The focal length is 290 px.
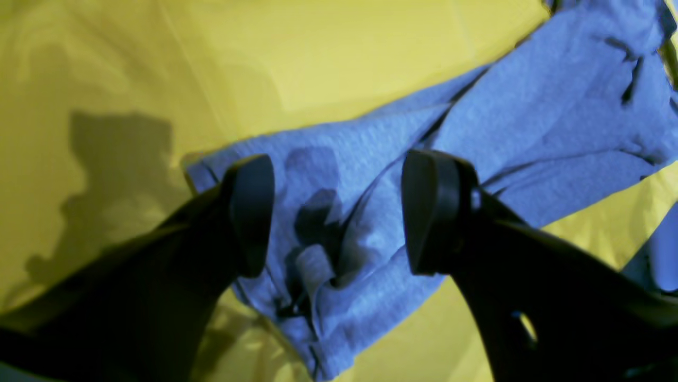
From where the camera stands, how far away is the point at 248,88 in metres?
0.19

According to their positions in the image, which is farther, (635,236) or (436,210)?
(635,236)

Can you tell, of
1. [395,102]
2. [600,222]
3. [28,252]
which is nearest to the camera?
[28,252]

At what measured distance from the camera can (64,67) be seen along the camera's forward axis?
15.9cm

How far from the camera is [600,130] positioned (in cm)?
28.6

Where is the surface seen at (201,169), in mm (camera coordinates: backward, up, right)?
(-170, 15, -85)

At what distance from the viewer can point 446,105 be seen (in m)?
0.23

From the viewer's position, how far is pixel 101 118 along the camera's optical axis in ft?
0.54

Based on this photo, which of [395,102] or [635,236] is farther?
[635,236]

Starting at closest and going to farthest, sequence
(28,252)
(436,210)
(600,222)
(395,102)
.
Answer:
(436,210) → (28,252) → (395,102) → (600,222)

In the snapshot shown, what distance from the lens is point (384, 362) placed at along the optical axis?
216 mm

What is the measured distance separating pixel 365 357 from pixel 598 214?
0.999 ft

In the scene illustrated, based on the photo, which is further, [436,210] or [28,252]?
[28,252]

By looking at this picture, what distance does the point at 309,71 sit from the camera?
0.670ft

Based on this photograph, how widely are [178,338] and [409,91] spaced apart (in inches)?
8.78

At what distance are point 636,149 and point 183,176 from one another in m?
0.43

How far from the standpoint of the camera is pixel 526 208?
266 millimetres

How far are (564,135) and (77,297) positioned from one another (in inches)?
13.75

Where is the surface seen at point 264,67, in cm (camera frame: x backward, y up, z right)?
(-19.3, 8.5, -5.4)

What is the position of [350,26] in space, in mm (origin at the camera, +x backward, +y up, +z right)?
(-216, 126, 4)

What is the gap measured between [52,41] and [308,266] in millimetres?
194

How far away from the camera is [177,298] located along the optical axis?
6.7 cm

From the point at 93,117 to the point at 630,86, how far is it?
47.9 cm
